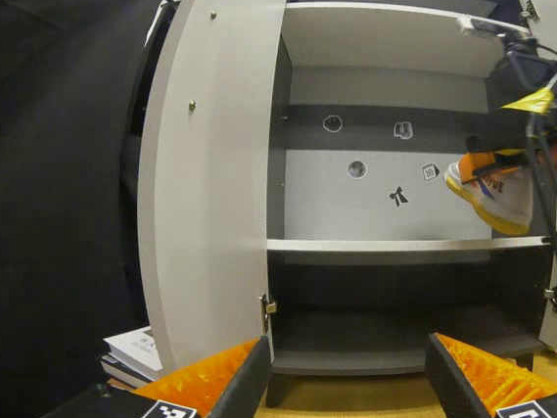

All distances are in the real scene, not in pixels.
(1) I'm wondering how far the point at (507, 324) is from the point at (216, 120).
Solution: Just about 23.1 inches.
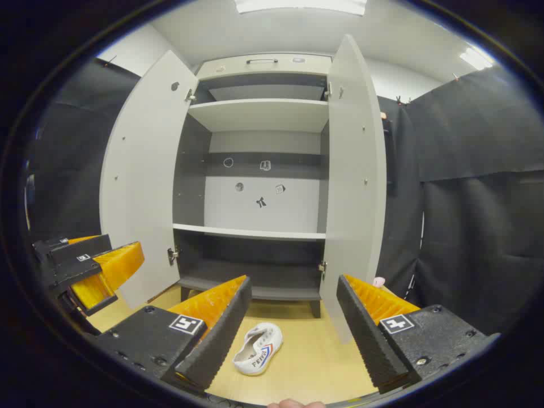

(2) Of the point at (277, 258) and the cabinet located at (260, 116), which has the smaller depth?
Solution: The cabinet located at (260, 116) is nearer the lens.
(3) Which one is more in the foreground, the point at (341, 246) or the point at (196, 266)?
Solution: Pretty sure it's the point at (341, 246).
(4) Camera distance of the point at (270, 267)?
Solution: Around 25.9 inches.
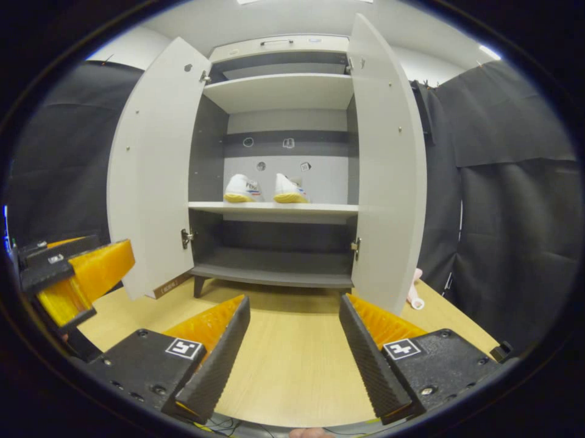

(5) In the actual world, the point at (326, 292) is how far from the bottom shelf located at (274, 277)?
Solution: Somewhere around 9.4 inches.
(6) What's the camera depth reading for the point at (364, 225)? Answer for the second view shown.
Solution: Looks like 9.3 inches.
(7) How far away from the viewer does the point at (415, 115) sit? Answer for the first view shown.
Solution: Maybe 24.4 inches.
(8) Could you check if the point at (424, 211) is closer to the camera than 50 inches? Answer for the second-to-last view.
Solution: Yes
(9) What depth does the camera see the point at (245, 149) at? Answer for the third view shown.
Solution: About 28.6 inches from the camera.
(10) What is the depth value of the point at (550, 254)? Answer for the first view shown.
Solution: Somewhere near 13.2 inches.
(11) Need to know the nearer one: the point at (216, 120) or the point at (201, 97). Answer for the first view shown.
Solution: That's the point at (201, 97).
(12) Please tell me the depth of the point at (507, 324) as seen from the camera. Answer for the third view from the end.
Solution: Its depth is about 16.5 inches.
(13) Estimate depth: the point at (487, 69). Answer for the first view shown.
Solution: Looks like 20.6 inches.
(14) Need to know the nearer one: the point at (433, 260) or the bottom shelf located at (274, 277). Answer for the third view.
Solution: the bottom shelf located at (274, 277)
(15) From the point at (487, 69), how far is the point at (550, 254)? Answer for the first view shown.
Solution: That's roughly 19.2 inches.
